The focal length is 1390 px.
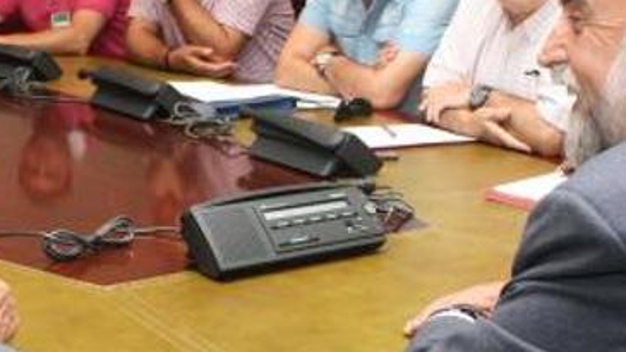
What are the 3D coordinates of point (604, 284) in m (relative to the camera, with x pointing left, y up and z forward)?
(-0.27, -0.10, 1.28)

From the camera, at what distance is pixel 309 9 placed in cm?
413

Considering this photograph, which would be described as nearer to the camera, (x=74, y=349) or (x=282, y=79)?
(x=74, y=349)

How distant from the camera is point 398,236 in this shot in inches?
87.5

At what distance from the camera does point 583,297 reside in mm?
1286

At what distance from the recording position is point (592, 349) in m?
1.28

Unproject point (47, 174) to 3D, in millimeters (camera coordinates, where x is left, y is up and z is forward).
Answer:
(505, 4, 2611)

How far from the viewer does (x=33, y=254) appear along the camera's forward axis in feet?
6.81

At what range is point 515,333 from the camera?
134 cm

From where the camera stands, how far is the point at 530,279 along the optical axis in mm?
1346

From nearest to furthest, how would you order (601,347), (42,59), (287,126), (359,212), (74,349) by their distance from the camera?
(601,347) < (74,349) < (359,212) < (287,126) < (42,59)

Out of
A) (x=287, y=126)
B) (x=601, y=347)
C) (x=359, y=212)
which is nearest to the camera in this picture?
(x=601, y=347)

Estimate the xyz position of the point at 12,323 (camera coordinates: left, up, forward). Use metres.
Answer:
(0.37, -0.18, 1.67)

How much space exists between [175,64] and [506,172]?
1549 mm

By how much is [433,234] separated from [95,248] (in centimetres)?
55

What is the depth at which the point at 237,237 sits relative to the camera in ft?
6.54

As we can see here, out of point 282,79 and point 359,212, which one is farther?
point 282,79

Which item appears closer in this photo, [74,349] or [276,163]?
[74,349]

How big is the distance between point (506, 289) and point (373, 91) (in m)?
2.25

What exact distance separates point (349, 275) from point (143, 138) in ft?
3.58

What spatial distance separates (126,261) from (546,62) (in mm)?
673

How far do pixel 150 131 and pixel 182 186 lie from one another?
557mm

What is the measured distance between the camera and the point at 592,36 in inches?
62.0
